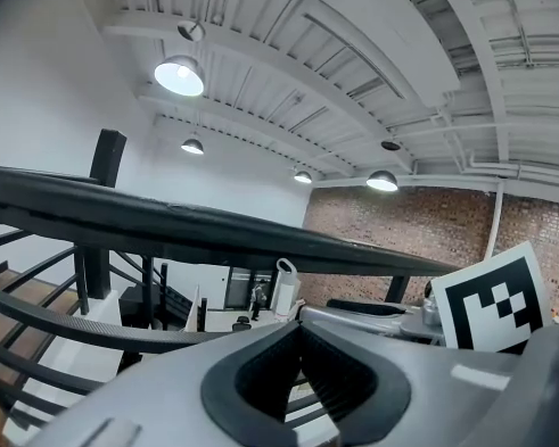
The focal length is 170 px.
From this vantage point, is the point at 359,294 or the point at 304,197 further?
the point at 304,197

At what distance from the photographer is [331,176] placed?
5843 millimetres

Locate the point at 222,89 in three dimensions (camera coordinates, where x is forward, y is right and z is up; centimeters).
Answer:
(269.4, -106.3, 245.0)

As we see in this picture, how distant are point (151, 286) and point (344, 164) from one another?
206.81 inches

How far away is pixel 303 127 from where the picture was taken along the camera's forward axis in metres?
3.525

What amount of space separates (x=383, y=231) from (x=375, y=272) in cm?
376.9

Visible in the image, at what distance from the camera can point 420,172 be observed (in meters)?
2.977

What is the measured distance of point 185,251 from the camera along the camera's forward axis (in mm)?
217

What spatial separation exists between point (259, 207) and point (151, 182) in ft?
10.651

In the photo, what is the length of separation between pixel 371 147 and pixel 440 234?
7.567 feet

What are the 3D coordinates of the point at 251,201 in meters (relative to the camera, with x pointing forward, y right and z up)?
(5.475, -0.908, 0.694)

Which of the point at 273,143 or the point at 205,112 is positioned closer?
the point at 205,112

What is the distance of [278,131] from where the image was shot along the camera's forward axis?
373.4cm

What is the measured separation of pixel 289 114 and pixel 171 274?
5.260 meters

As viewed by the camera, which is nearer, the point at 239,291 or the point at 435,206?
the point at 435,206

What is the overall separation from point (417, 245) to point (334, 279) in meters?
2.375

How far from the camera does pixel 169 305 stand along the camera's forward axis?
3885 millimetres

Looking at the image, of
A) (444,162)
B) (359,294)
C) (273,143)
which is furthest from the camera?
(273,143)

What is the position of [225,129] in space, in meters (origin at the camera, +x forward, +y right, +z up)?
(4.494, -1.512, 2.648)

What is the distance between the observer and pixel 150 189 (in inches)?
166.54

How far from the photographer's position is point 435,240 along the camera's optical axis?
7.963ft

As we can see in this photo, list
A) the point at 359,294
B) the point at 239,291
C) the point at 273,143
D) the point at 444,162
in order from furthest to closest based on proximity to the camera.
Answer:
1. the point at 239,291
2. the point at 273,143
3. the point at 359,294
4. the point at 444,162

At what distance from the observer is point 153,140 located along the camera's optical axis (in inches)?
159.46
